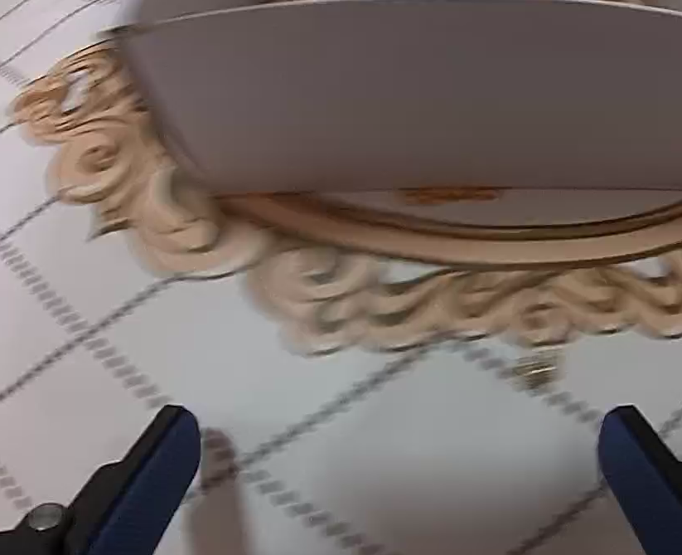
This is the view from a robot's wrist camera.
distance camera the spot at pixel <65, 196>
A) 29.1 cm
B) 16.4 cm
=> B)
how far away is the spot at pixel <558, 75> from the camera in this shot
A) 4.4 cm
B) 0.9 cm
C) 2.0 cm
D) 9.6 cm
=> D)
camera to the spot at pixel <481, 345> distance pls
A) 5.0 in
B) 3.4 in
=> A)
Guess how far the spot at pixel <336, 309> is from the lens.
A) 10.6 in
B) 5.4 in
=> B)
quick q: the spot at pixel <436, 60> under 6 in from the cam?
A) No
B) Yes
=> B)
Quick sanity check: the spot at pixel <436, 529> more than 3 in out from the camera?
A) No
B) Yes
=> B)
